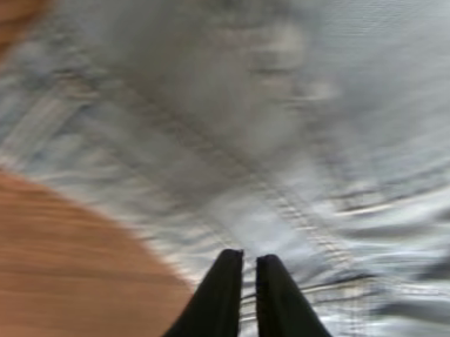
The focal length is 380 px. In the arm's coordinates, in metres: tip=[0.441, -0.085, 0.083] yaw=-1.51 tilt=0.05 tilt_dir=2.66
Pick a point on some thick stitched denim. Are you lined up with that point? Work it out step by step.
Thick stitched denim: at (316, 92)
Going straight down, the gripper lands at: (255, 115)
Gap right in the image ≈ 0.026 m
Gap up in the image ≈ 0.012 m
Image right, in the arm's axes = (cos(yaw), sin(yaw)) = (cos(-1.51), sin(-1.51)) = (0.061, -0.998)
Image up, in the arm's axes = (-sin(yaw), cos(yaw)) = (0.998, 0.061)
Move = gap right * image right + gap up * image up = 0.026 * (0.061, -0.998) + 0.012 * (0.998, 0.061) = (0.014, -0.025) m
Target = tip + move = (0.441, -0.085) + (0.014, -0.025) = (0.455, -0.110) m
Length of the move = sqrt(0.014^2 + (-0.025)^2) = 0.029 m
Lined up (within 0.02 m)? 0.029 >= 0.02, so no
